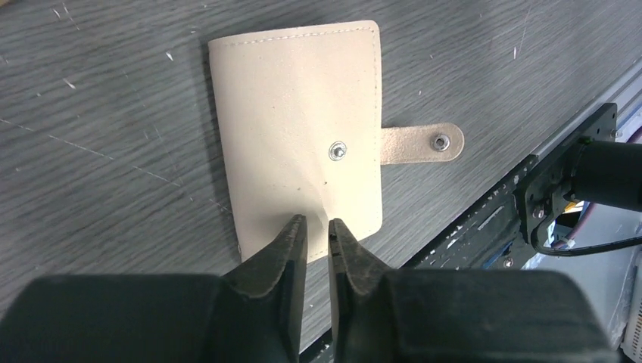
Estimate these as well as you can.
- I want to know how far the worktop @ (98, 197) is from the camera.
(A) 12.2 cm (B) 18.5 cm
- A
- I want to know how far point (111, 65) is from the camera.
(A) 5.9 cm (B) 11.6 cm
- B
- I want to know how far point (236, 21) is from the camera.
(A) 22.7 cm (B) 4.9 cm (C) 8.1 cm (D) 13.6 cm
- D
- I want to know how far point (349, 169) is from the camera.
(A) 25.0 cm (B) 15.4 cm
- B
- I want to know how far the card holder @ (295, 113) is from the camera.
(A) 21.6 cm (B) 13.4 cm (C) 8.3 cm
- B
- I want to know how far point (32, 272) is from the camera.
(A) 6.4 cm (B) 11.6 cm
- B
